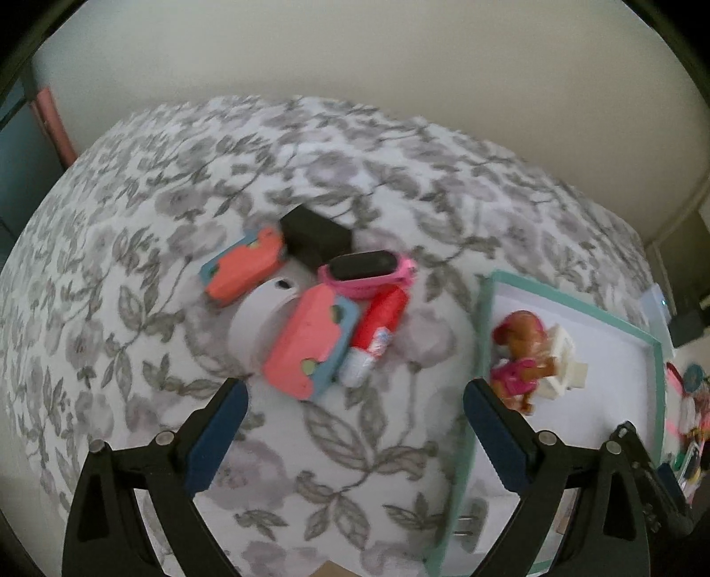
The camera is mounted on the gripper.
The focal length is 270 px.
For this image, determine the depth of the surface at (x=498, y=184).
About 10.8in.
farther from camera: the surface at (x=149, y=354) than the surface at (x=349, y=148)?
No.
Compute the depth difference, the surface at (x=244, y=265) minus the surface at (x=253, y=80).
About -6.7in.
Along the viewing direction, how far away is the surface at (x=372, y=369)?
About 7.1in.
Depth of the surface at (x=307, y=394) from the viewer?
About 6.1in.
